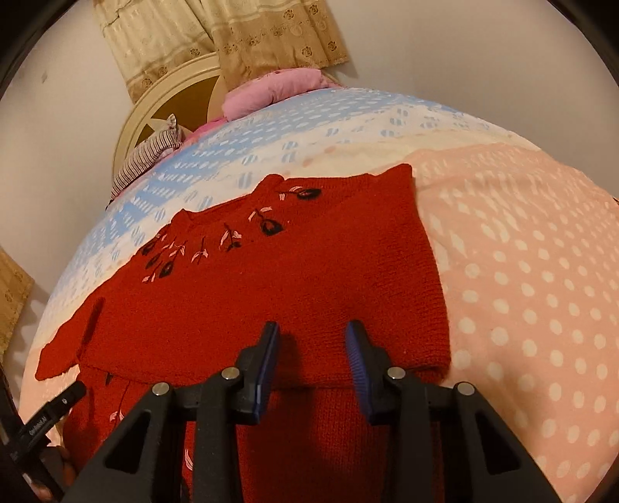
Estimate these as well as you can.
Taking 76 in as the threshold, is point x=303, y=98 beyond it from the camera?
Nope
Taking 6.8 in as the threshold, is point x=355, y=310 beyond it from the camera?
Nope
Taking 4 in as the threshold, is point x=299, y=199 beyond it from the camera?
Yep
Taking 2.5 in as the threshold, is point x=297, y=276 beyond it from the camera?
Yep
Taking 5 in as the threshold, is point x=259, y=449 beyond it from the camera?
Nope
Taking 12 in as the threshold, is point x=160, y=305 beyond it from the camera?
Nope
